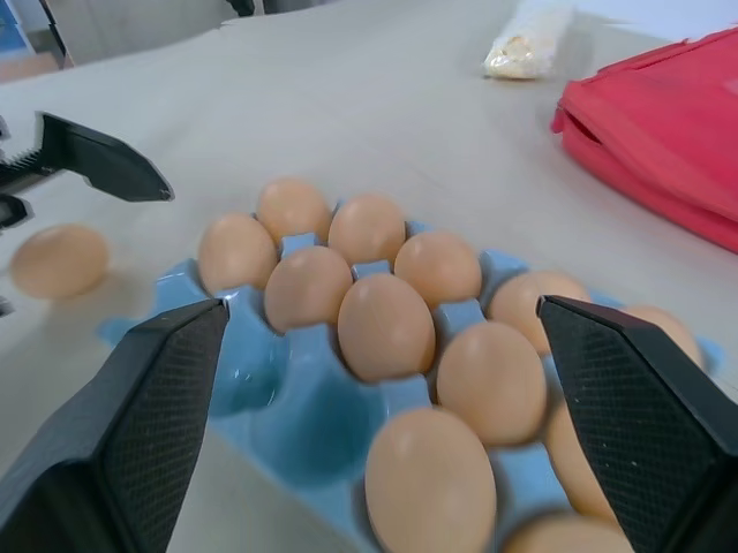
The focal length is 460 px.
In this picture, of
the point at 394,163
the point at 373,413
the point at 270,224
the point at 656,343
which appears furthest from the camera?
the point at 394,163

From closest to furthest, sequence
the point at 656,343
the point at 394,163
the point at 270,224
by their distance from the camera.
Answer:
the point at 656,343
the point at 270,224
the point at 394,163

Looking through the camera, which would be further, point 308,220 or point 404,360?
point 308,220

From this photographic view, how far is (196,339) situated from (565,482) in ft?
0.38

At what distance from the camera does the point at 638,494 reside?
6.7 cm

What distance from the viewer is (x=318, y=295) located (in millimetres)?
194

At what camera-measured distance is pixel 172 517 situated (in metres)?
0.07

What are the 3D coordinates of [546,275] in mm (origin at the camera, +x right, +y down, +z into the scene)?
(76, 0, 187)

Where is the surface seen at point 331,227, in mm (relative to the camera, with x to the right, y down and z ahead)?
(-16, -25, 237)

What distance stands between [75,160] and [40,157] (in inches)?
0.61

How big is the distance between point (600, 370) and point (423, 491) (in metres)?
0.07

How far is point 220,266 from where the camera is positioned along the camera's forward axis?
0.22 metres

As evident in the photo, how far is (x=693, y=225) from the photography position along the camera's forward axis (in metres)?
0.27

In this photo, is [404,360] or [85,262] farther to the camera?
[85,262]

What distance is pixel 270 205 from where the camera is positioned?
24.4cm

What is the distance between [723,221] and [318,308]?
0.24 m

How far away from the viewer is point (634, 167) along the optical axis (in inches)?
11.04

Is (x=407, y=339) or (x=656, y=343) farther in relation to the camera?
(x=407, y=339)

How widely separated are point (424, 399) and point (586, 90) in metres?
0.27

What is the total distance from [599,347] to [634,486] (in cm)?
2.2

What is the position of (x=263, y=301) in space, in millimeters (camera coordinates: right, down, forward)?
(-45, 12, 208)

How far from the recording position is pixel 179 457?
0.07 meters

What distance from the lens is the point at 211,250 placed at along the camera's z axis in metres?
0.22
